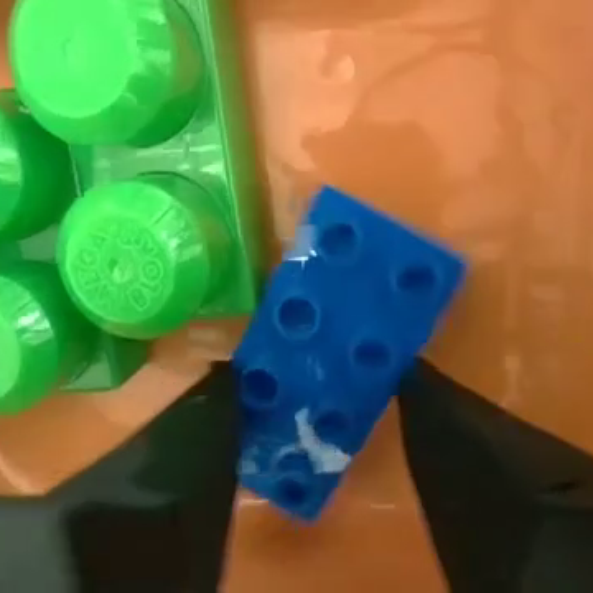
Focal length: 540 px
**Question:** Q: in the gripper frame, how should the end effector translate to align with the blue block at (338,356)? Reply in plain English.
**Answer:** 0.1 centimetres to the right and 1.4 centimetres up.

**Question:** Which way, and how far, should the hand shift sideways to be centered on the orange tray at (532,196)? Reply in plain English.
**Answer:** Approximately 3.8 centimetres to the right.

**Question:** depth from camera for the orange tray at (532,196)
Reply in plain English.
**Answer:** Estimated at 9.8 centimetres.

